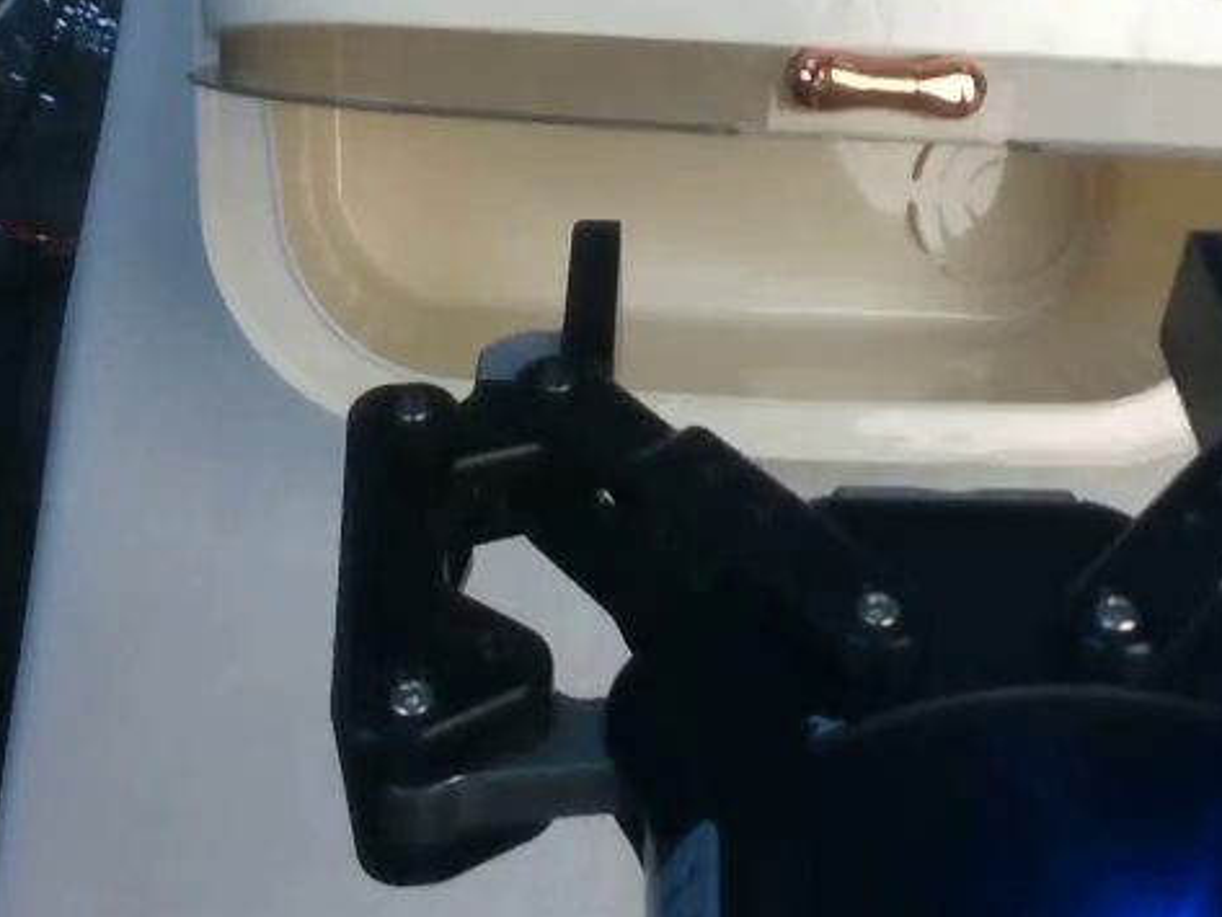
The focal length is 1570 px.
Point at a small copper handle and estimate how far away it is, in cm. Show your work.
Position in the image: (941, 86)
Edges: (786, 80), (985, 88)
Apparent span = √((985 − 786)² + (88 − 80)²) = 199 px
True span ≈ 4.4 cm
Depth = focal length × true span / apparent span = 1570 × 4.4 / 199 = 34.7 cm
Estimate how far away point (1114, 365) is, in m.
0.546
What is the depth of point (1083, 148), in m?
0.354
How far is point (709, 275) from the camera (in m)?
0.621
